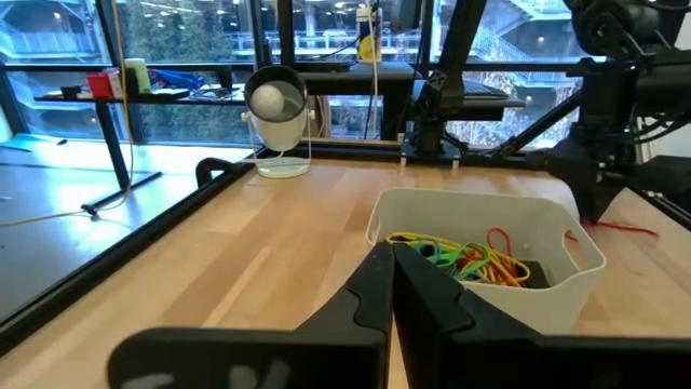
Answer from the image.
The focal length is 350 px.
Estimate depth: the bin @ (561,292). Round it. Spell it out. Answer: twenty-seven centimetres
Looking at this photo, what's the depth of the spot at (125,228)? Round it. Spell it out. Answer: two hundred fifty-two centimetres
I'm checking: the spot at (77,21) further than 170 centimetres from the camera? Answer: yep
